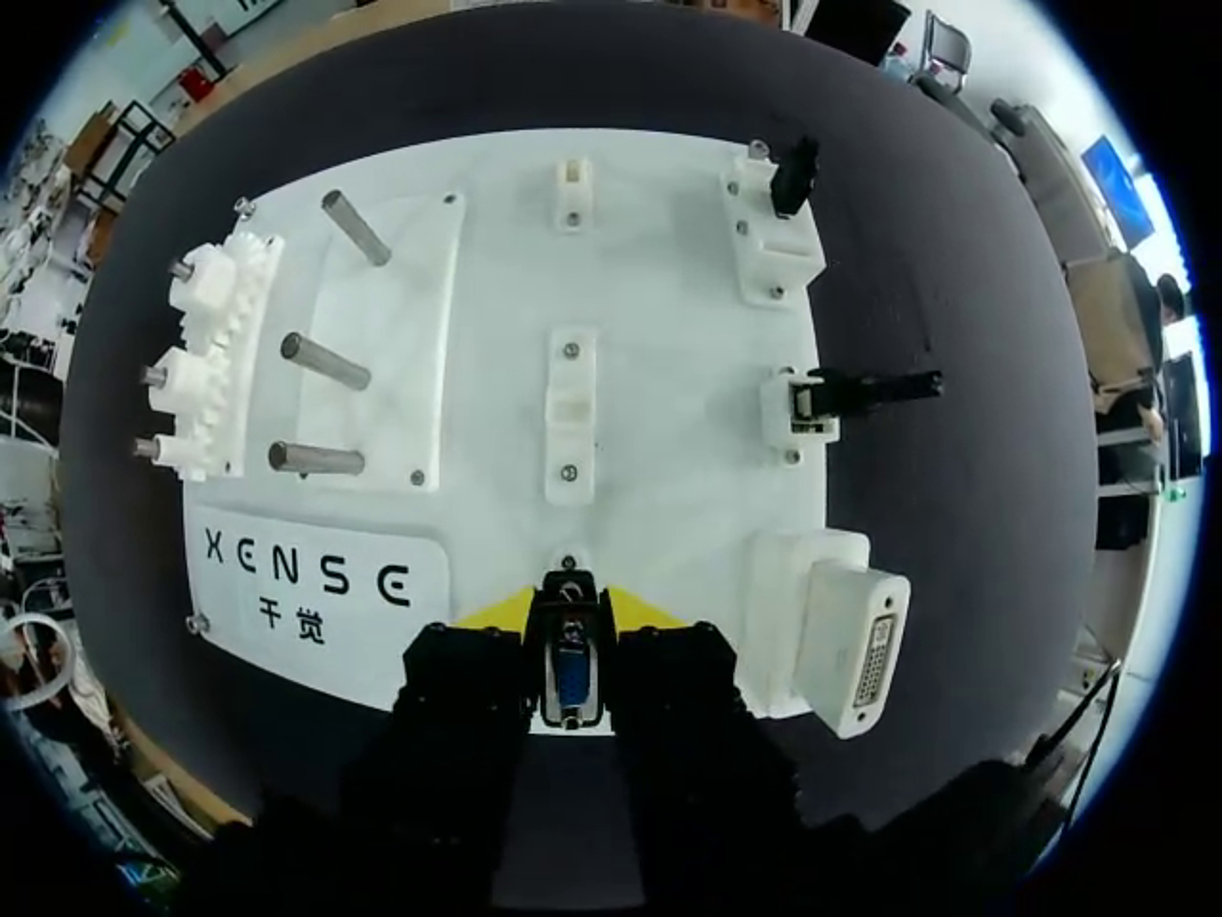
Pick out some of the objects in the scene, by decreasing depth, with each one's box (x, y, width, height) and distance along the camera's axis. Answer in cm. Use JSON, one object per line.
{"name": "white plastic board", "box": [183, 130, 642, 579], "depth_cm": 13.9}
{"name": "white plastic socket", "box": [554, 159, 40, 74], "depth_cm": 13.6}
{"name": "white plastic socket", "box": [544, 329, 54, 177], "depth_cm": 13.1}
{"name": "white plastic socket", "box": [760, 369, 80, 82], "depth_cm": 12.1}
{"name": "white plastic socket", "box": [722, 153, 105, 155], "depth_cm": 12.1}
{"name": "black cable connector", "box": [769, 136, 50, 84], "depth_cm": 10.3}
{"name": "metal rod", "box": [321, 189, 70, 78], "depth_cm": 9.0}
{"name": "metal rod", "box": [281, 332, 89, 60], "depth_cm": 8.5}
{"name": "metal rod", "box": [267, 441, 98, 35], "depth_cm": 8.2}

